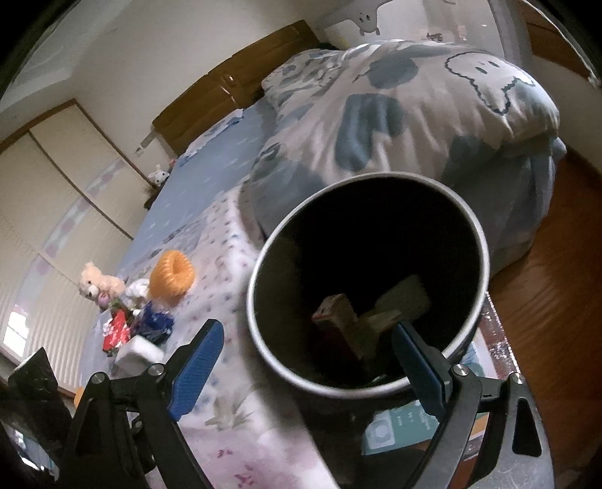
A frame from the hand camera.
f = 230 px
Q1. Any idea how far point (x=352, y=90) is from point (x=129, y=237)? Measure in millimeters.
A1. Somewhere around 2266 mm.

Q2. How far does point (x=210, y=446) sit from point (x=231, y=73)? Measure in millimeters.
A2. I get 2366 mm.

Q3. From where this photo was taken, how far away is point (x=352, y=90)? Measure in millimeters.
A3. It's roughly 324 mm from the lens.

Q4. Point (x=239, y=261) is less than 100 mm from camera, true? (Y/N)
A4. N

